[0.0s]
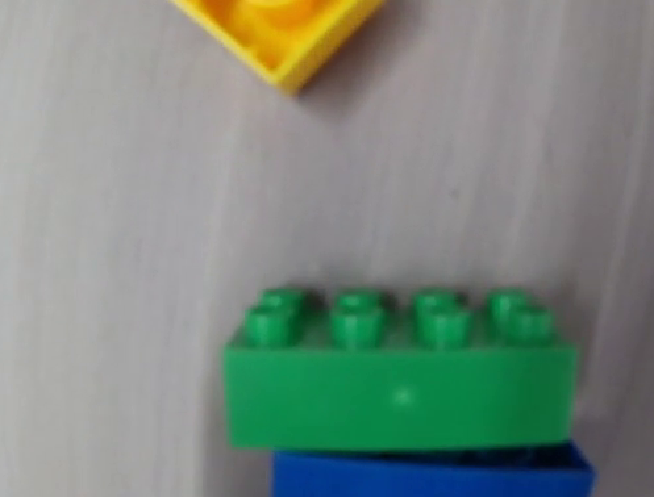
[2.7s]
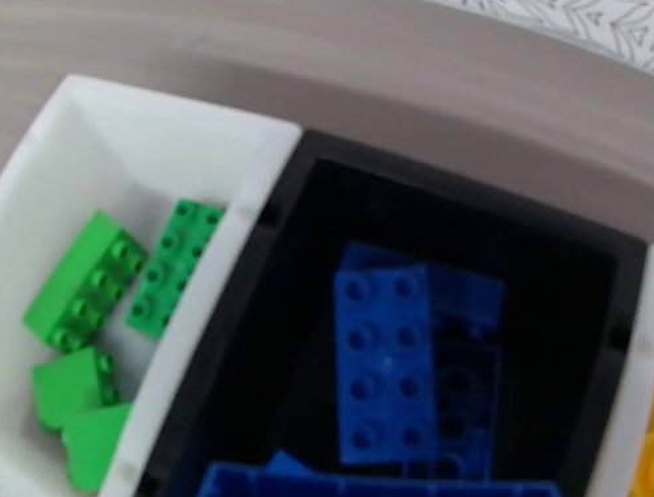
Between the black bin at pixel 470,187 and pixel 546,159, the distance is 11.3 centimeters.
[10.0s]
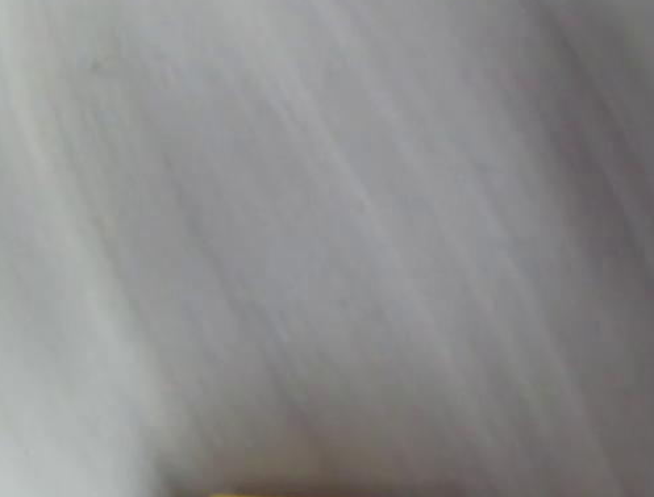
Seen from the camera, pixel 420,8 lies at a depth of 8.9 centimeters.
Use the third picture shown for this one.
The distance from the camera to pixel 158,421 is 9.4 centimeters.
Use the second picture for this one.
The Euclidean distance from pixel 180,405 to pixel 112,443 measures 6.7 centimeters.
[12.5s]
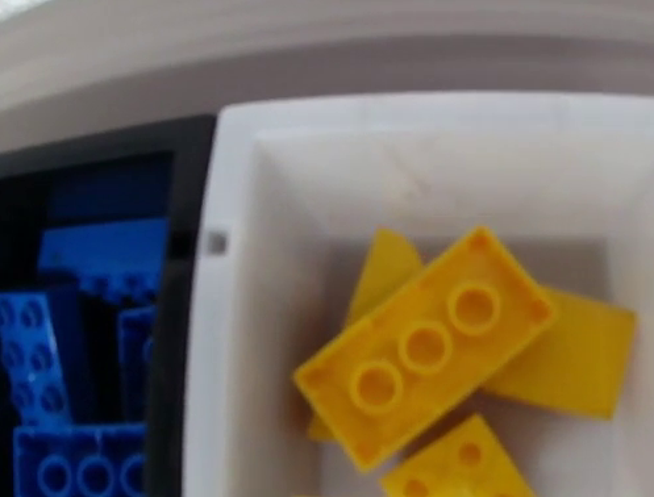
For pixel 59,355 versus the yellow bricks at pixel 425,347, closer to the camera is the yellow bricks at pixel 425,347.
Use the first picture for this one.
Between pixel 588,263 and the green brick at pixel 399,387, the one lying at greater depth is pixel 588,263.
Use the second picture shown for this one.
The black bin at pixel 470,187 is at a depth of 16.6 centimeters.
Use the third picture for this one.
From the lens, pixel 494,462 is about 8.7 centimeters away.
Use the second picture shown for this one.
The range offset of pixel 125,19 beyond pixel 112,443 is 15.3 centimeters.
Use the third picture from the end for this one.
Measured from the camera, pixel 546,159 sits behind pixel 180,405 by 10.4 centimeters.
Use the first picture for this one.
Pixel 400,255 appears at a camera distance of 12.0 centimeters.
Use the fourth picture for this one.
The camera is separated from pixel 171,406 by 11.5 centimeters.
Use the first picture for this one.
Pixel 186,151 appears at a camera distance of 12.0 centimeters.
